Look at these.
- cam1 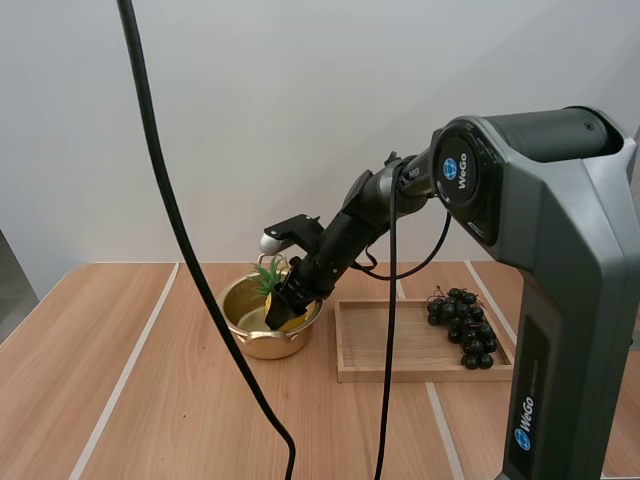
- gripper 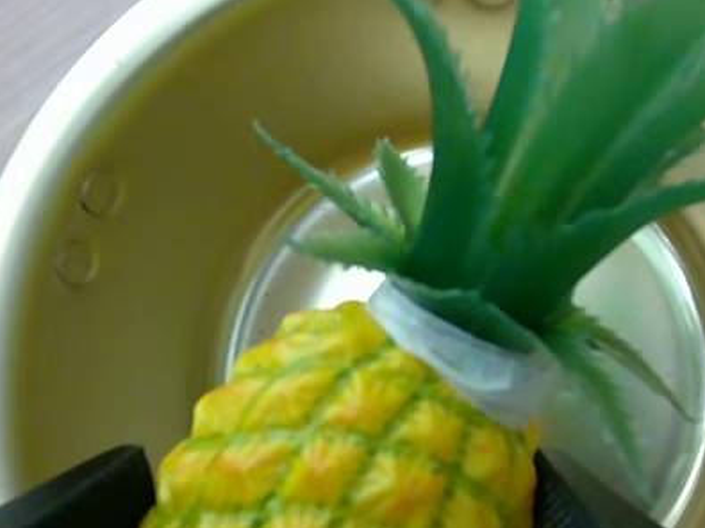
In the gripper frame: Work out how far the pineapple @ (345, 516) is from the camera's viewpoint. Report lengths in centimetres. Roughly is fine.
8 centimeters

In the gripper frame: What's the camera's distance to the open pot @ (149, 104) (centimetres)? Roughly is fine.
15 centimeters

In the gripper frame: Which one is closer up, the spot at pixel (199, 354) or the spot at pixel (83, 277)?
the spot at pixel (83, 277)

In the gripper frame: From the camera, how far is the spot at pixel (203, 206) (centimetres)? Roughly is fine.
17 centimeters

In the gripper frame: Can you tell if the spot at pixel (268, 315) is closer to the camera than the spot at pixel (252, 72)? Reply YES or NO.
NO

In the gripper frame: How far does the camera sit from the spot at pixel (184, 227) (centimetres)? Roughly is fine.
17 centimeters

